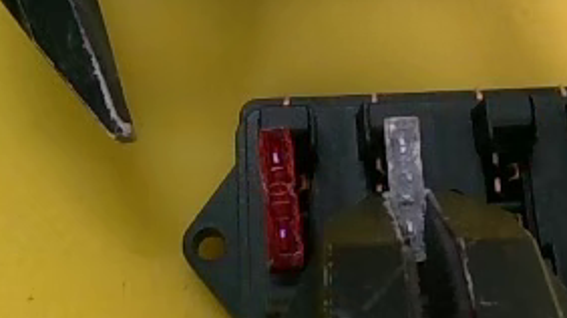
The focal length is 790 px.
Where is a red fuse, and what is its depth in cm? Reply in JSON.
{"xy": [284, 226], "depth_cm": 11.8}
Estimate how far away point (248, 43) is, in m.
0.15
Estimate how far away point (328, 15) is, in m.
0.15
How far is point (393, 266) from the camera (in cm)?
7.6
